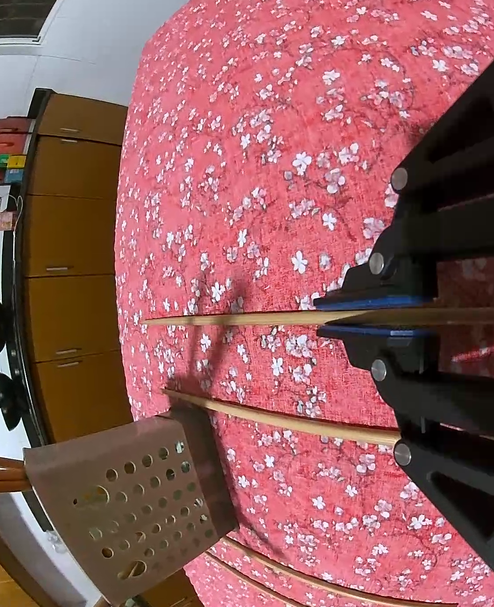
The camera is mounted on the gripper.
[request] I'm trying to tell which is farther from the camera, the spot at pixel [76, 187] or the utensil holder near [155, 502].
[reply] spot at pixel [76, 187]
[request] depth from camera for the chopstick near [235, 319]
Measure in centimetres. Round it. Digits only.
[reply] 17
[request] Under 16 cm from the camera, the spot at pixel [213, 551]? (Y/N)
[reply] N
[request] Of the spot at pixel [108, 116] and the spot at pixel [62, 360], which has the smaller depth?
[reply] spot at pixel [62, 360]
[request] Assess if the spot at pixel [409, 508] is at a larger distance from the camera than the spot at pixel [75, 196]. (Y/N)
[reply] N
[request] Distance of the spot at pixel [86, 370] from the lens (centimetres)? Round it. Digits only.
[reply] 109
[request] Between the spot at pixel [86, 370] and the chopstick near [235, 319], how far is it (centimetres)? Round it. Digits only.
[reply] 122
